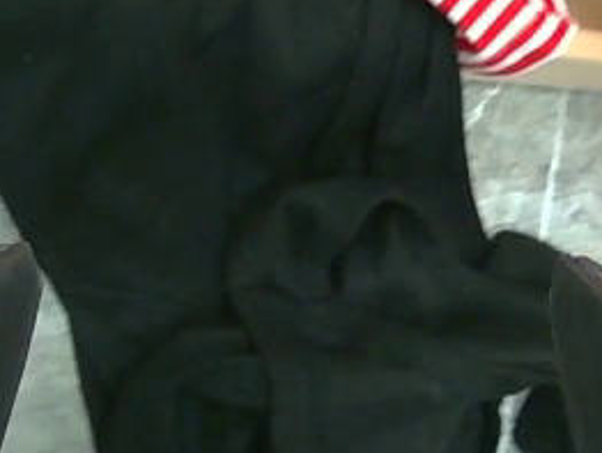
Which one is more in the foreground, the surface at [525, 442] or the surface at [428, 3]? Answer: surface at [428, 3]
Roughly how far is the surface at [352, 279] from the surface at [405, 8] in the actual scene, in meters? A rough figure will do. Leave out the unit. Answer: 0.11
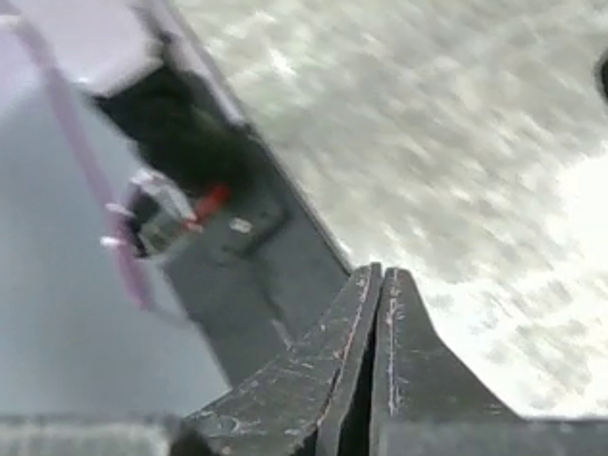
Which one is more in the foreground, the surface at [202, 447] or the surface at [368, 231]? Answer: surface at [202, 447]
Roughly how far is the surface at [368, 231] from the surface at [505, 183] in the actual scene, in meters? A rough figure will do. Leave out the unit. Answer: 0.11
